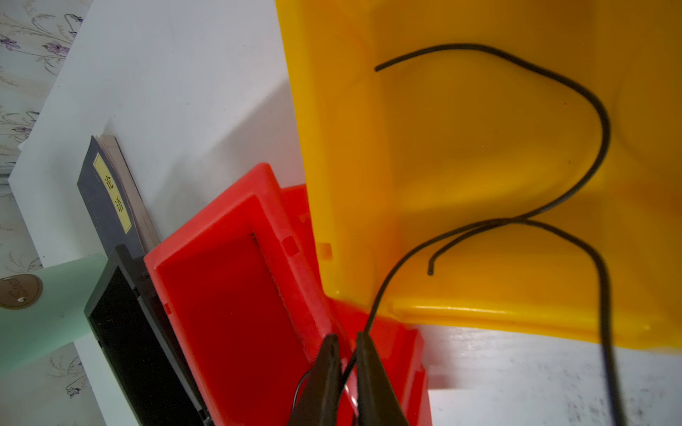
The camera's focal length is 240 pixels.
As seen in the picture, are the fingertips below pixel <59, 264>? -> yes
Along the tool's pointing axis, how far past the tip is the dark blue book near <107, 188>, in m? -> 0.214
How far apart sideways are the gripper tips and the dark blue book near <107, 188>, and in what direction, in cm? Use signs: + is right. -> -29.7
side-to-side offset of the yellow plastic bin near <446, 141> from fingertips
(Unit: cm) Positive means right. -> 5.6
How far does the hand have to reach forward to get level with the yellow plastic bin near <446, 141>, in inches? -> 2.9
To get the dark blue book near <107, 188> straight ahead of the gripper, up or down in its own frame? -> down
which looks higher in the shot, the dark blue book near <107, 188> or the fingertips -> the dark blue book near <107, 188>
